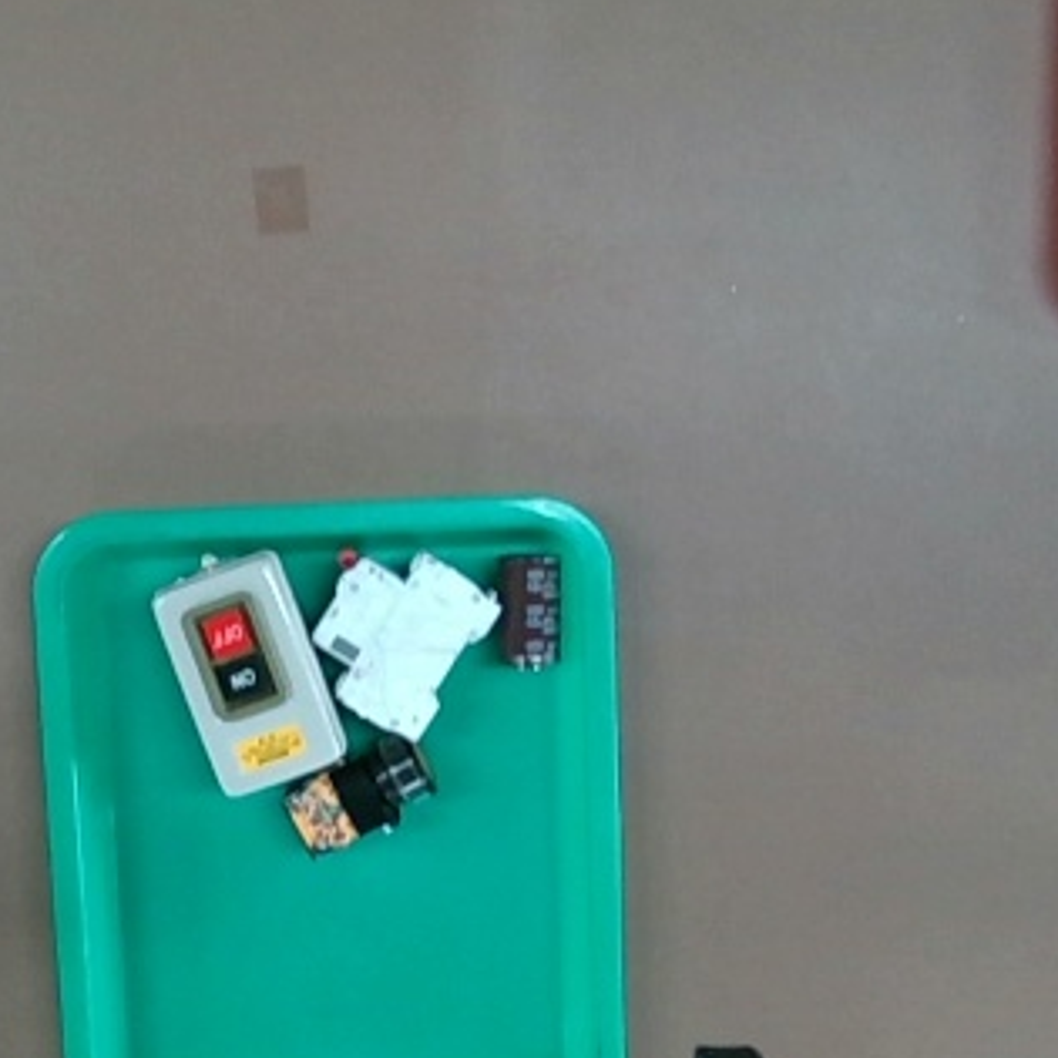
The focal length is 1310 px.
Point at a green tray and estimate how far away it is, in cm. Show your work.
Location: (391, 1016)
Opposite edges: (53, 864), (620, 837)
Size in the image = √((620 − 53)² + (864 − 837)²) = 568 px
Physical size ≈ 26.6 cm
Distance from the camera = focal length × physical size ÷ size in the image = 1310 × 26.6 ÷ 568 = 61.3 cm
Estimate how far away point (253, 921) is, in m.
0.633
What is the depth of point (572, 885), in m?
0.631
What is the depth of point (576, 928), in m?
0.632
